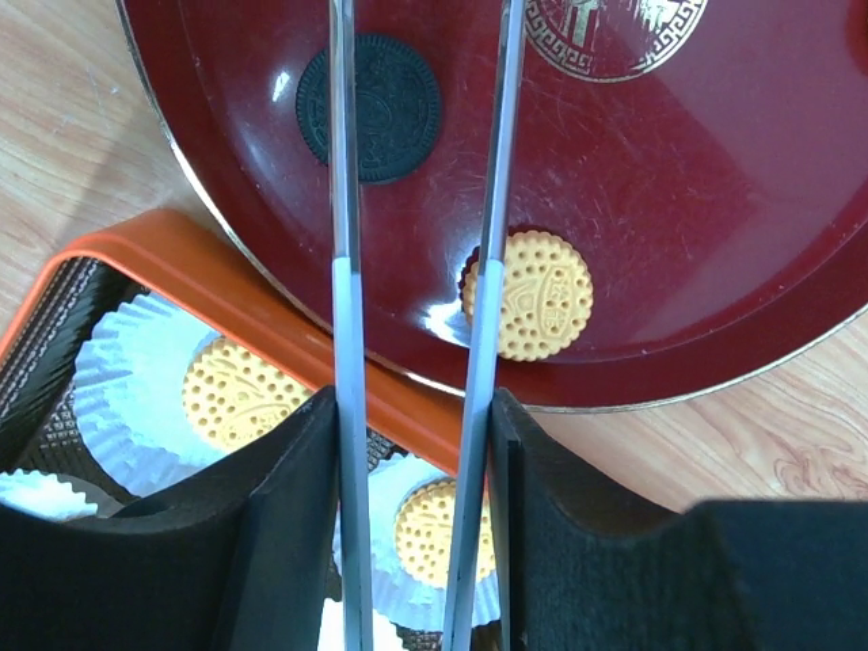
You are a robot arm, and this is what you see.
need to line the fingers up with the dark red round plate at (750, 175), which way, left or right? right
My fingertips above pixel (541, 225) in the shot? no
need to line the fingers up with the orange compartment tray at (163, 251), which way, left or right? left
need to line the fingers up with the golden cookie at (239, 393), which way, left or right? left
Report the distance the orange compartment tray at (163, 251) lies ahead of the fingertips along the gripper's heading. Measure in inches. about 1.7 inches
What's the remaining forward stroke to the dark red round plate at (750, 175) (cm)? about 10.2 centimetres
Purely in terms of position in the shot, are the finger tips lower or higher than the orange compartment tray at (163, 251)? lower
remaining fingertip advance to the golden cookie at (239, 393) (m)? about 0.036 metres
